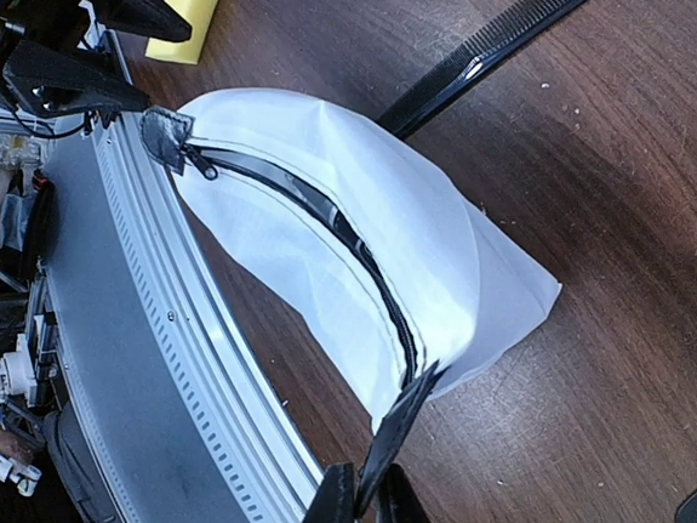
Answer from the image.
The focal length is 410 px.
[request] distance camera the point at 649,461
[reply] 0.154 m
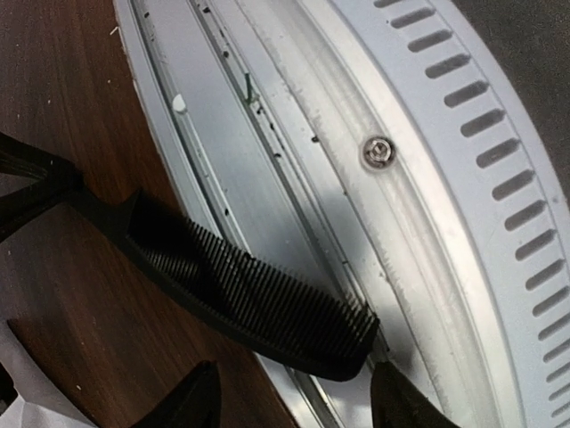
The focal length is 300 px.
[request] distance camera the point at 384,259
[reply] 0.093 m
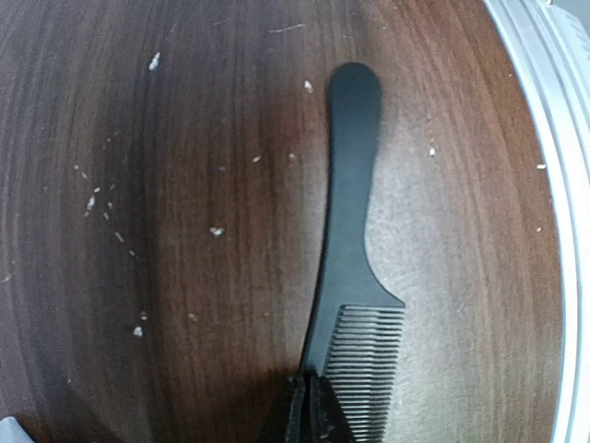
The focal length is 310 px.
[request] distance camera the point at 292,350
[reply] 0.097 m
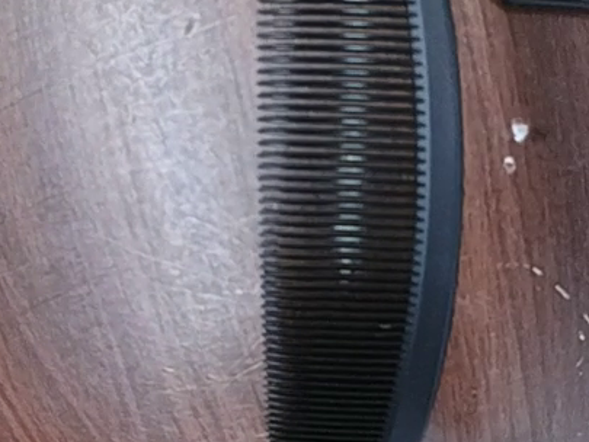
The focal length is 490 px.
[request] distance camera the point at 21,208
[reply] 0.094 m
